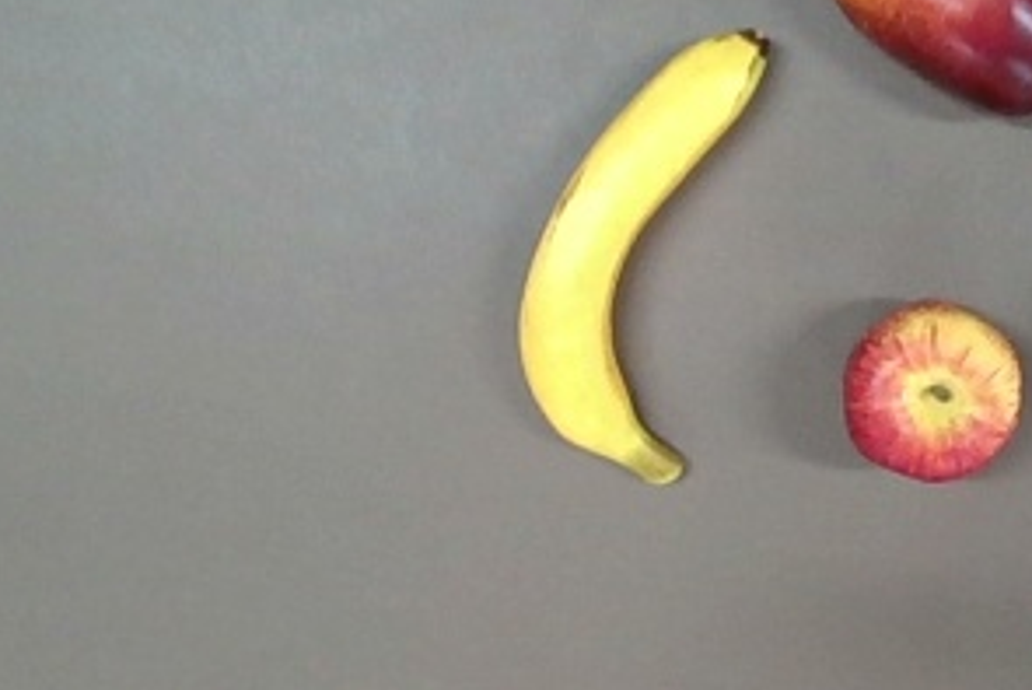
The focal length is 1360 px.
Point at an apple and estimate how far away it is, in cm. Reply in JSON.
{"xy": [932, 383], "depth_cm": 52.9}
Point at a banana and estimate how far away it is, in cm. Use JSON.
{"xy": [690, 103], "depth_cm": 54.1}
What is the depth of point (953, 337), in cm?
52.8
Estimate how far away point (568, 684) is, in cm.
63.2
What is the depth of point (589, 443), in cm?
58.3
